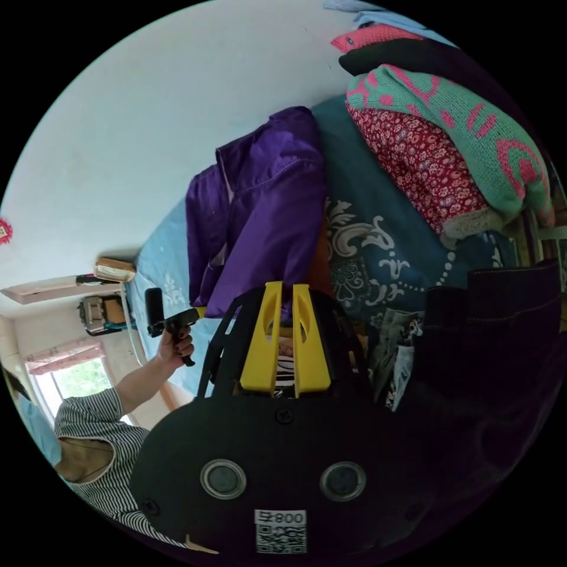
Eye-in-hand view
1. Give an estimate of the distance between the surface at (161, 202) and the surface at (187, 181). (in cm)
19.6 cm
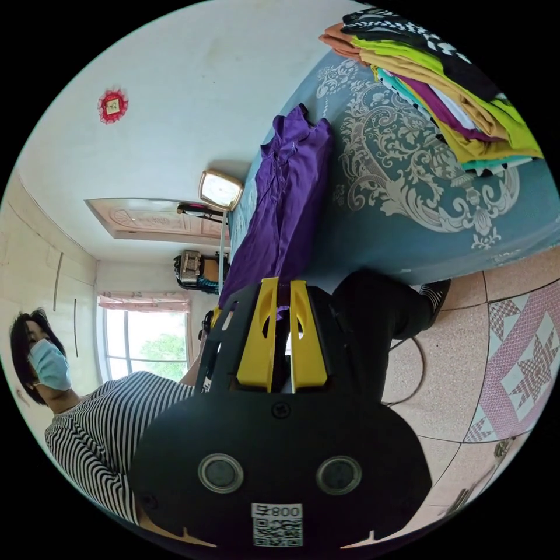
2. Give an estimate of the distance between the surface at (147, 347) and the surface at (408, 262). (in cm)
440.7 cm
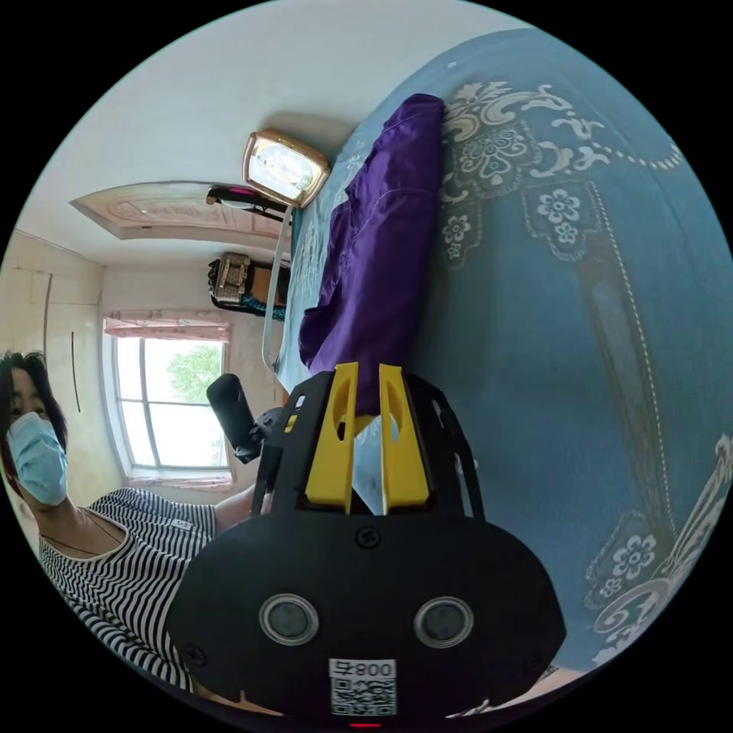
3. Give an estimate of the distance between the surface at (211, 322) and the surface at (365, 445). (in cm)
336.3 cm
